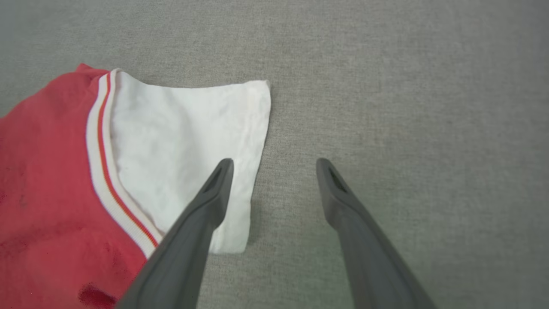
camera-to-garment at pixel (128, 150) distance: 12 cm
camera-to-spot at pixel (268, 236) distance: 13 cm
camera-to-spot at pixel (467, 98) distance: 14 cm
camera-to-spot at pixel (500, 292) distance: 11 cm
